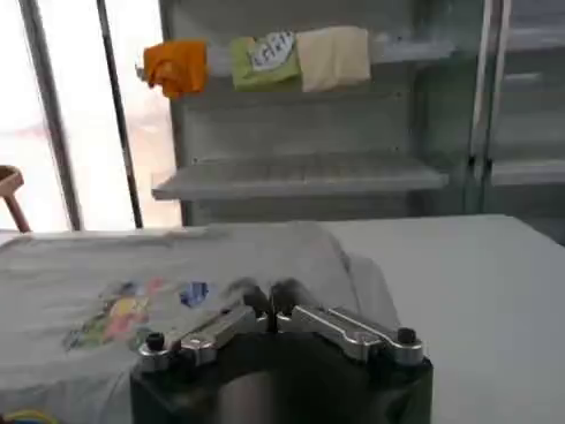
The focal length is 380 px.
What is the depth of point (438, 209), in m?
1.258
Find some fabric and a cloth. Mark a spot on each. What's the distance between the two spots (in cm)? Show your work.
Fabric: at (263, 57), depth ~ 106.5 cm
Cloth: at (332, 47), depth ~ 104.1 cm
Gap across the image ~ 19.0 cm
Depth gap = 106.5 - 104.1 = 2.4 cm
Distance = sqrt(gap across the image**2 + depth gap**2) = sqrt(19.0**2 + 2.4**2) = 19.2 cm
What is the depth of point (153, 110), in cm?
170.9
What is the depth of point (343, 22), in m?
1.371
